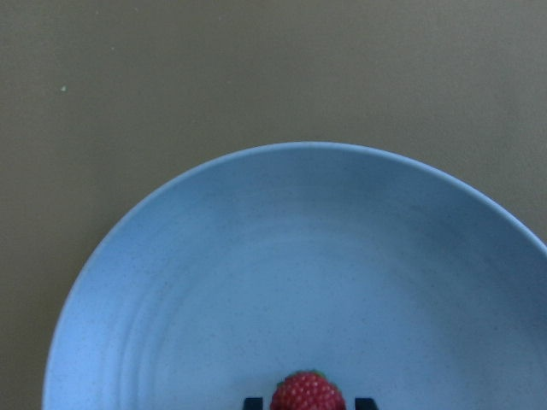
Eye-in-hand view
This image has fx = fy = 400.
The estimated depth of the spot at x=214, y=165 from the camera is 16.4 cm.
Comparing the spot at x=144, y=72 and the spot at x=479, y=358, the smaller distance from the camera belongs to the spot at x=479, y=358.
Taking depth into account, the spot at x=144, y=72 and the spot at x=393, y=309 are 16.9 cm apart.
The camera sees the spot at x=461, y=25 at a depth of 17.5 cm.
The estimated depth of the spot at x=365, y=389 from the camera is 17.1 cm.
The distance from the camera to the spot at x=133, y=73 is 20.7 cm.
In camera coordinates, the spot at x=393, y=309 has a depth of 17.0 cm.
